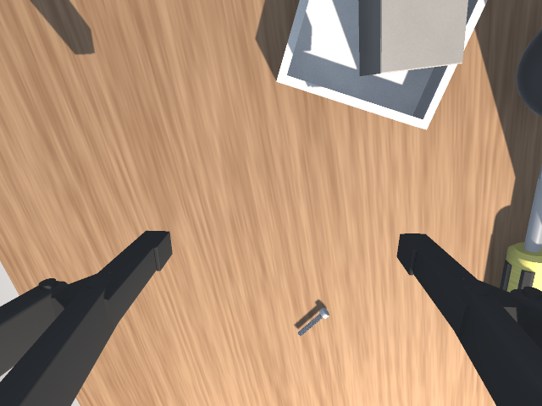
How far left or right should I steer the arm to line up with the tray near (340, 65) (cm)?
right 3.1 cm
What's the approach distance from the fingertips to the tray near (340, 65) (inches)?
2.8 in
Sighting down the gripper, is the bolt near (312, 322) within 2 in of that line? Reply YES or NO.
NO
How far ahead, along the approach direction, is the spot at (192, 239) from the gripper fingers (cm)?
7.3 cm
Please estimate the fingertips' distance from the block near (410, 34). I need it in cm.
10.9 cm
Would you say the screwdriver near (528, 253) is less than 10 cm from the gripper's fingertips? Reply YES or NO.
NO
